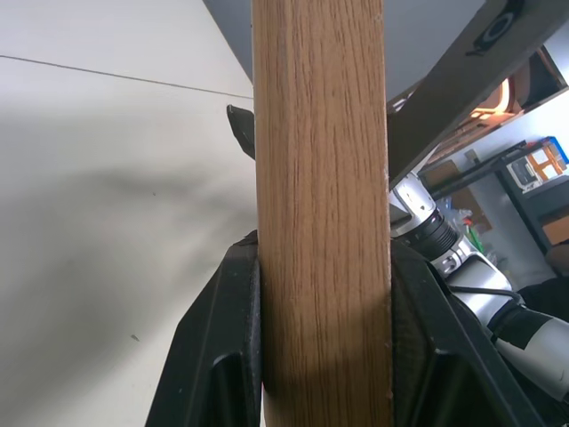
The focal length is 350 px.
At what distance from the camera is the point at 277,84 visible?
7.8 centimetres

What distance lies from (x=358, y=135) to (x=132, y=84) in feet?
1.112

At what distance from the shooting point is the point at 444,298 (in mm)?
64

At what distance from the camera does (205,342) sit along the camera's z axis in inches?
2.29

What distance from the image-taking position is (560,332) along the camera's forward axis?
11.93 inches

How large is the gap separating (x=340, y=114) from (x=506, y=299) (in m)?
0.342

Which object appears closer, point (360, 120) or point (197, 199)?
point (360, 120)

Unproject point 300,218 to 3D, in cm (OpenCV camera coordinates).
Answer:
(0.3, 0.1, 7.2)

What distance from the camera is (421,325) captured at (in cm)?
5.8

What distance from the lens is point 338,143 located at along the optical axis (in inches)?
2.96

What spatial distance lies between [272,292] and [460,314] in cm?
3.6

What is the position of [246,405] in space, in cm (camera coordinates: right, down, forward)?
(-0.6, 3.2, 5.9)

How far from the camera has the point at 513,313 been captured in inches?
13.02

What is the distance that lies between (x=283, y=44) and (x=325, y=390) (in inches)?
2.90

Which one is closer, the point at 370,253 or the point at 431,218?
the point at 370,253

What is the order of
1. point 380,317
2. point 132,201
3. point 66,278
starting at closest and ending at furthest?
point 380,317 → point 66,278 → point 132,201

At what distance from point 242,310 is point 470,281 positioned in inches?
13.02

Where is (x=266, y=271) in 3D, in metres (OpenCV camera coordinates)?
(-0.004, 0.012, 0.076)

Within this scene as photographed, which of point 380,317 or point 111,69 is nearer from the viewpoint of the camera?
point 380,317

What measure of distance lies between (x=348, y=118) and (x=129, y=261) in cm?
22.0

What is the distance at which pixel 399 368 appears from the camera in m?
0.065

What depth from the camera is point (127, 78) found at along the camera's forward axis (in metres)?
0.345

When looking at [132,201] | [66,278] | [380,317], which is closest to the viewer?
[380,317]
